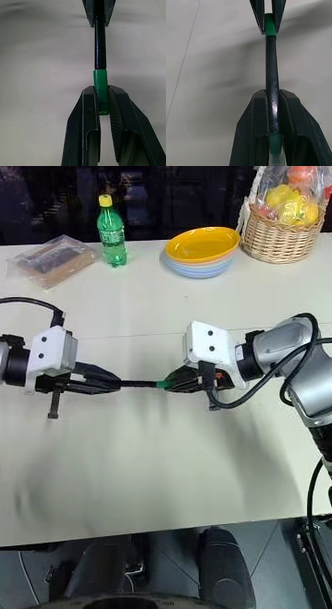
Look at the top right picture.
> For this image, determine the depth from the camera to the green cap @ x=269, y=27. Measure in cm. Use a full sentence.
In camera coordinates, the green cap @ x=269, y=27 has a depth of 11.9 cm.
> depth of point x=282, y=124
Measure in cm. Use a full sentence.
In camera coordinates, point x=282, y=124 has a depth of 7.4 cm.
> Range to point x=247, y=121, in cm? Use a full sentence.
Measured from the camera, point x=247, y=121 is 6.6 cm away.
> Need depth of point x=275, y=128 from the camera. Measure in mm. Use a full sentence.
The depth of point x=275, y=128 is 76 mm.
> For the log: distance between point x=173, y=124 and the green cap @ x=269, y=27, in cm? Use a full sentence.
Point x=173, y=124 and the green cap @ x=269, y=27 sit about 22.3 cm from each other.
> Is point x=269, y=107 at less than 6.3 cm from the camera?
Nope.
